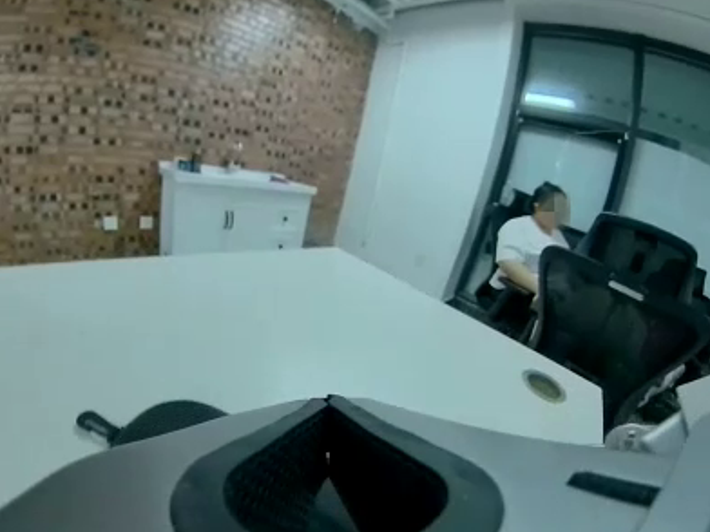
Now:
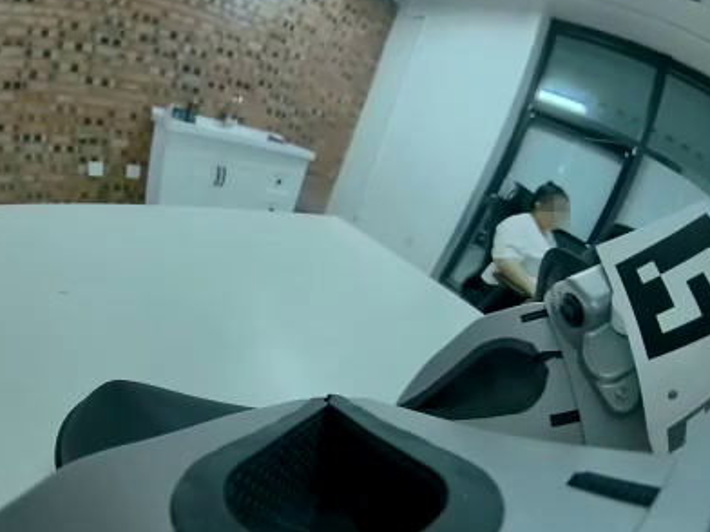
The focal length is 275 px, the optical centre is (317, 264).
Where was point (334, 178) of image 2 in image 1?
[338, 208]
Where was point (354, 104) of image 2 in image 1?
[348, 135]
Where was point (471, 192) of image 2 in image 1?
[473, 204]
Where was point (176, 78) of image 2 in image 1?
[178, 132]
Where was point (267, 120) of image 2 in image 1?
[267, 162]
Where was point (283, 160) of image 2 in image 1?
[287, 198]
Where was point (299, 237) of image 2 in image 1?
[303, 273]
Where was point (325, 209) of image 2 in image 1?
[332, 239]
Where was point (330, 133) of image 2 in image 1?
[329, 166]
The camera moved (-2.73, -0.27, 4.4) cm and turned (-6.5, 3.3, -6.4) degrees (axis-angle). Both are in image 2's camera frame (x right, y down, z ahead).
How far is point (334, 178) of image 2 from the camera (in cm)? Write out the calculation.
In image 1: (338, 208)
Lens distortion: small
Corrected for the turn = (338, 208) rotated by (6.5, -3.3, 6.4) degrees = (331, 177)
Shift in x = 331 - 334 = -3 px, too small to triangulate
Depth by eye ≈ 288.8 cm
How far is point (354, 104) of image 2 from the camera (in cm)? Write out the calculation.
In image 1: (348, 135)
Lens distortion: too large to triangulate
Depth by eye ≈ 249.0 cm
